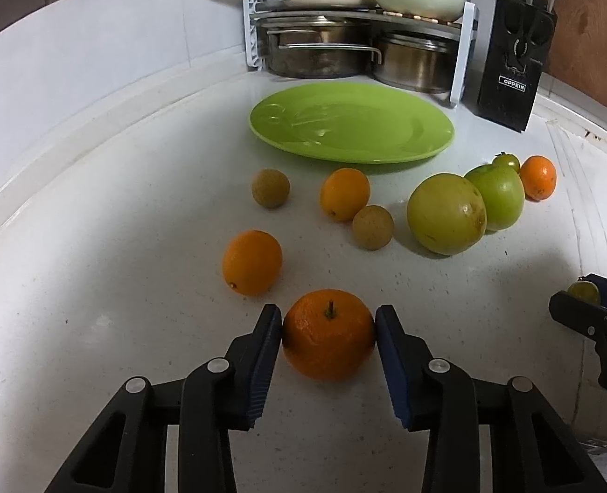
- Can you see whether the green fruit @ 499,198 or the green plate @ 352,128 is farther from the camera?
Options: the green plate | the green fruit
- the green plate
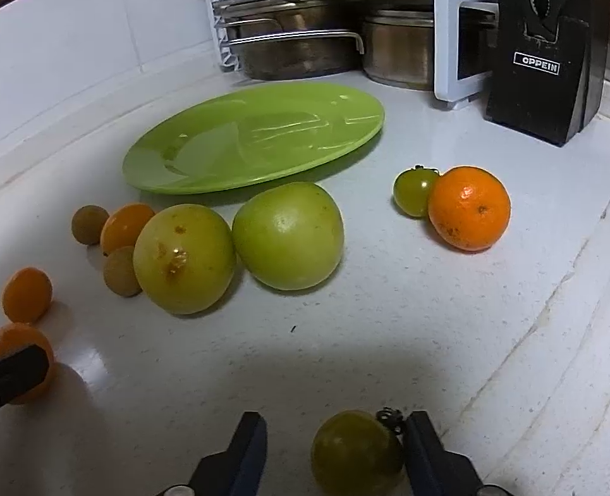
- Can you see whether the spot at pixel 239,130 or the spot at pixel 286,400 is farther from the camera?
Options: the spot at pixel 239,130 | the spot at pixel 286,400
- the spot at pixel 239,130
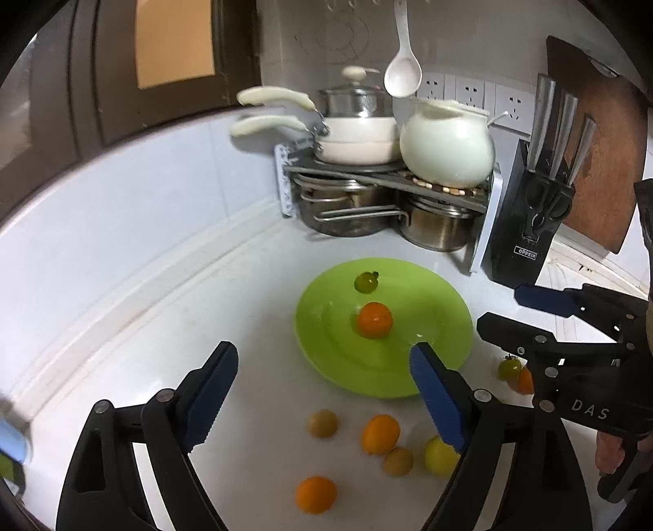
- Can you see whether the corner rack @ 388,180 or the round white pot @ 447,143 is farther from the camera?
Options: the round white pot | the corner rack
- the corner rack
